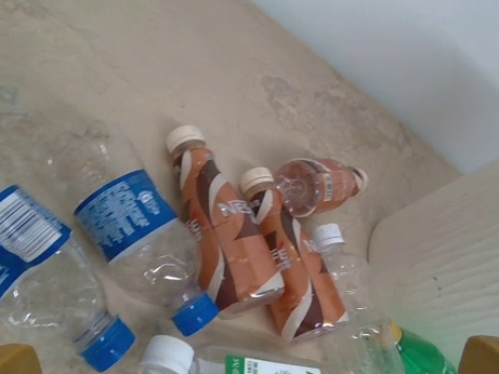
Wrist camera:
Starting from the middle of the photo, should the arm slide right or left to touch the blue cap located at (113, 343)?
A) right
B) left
B
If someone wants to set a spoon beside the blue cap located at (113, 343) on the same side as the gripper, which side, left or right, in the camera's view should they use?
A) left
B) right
B
